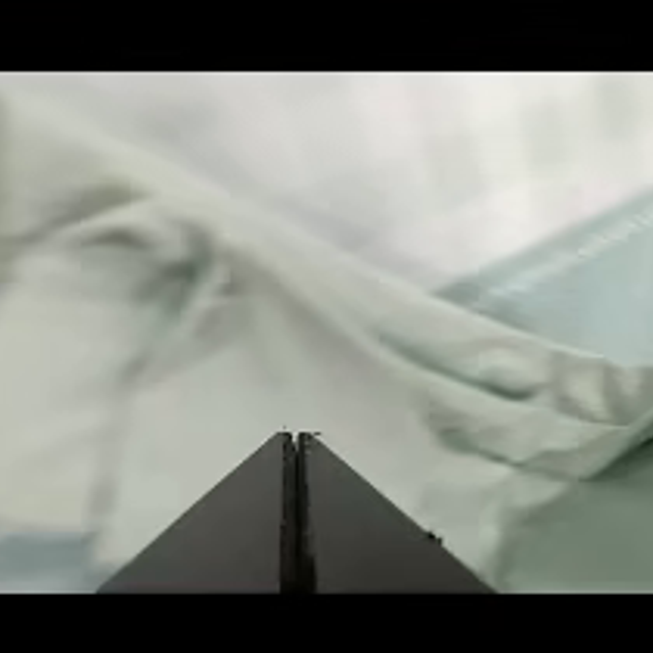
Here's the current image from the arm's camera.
Distance between the spot at (32, 116) and the spot at (82, 343) please
In cm, please. Digits only.
9.8
Estimate the true distance between the spot at (508, 253) and the spot at (551, 153). In cm, please. Digits only.
7.2
How far away does the spot at (352, 150) sit from the point where this was shot? In cm, please. Digits only.
39.7
Which would the camera see as farther away: the spot at (551, 153) or the spot at (26, 272)?
spot at (551, 153)
What's the depth to the spot at (32, 116)? In cm, please. Digits only.
30.6
